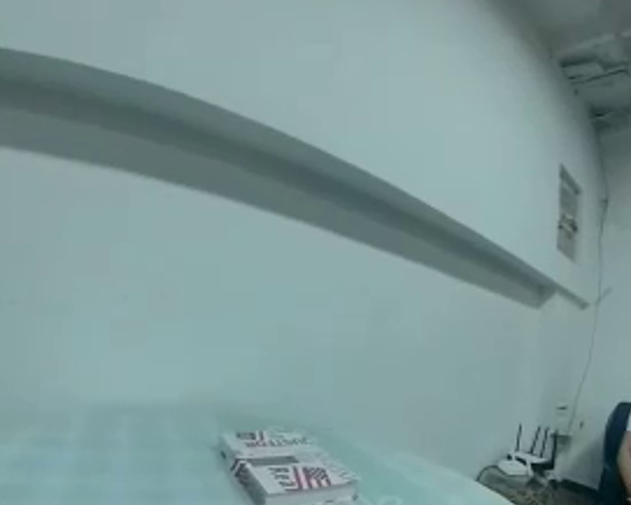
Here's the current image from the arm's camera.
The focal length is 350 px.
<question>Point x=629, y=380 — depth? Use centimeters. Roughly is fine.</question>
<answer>183 cm</answer>
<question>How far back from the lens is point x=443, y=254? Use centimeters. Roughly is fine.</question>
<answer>147 cm</answer>
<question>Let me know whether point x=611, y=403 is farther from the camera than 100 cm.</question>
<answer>yes</answer>
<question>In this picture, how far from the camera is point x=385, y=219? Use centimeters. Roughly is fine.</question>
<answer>129 cm</answer>
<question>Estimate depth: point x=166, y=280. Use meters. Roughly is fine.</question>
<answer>0.86 m</answer>
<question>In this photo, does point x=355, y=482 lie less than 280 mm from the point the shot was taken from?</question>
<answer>no</answer>
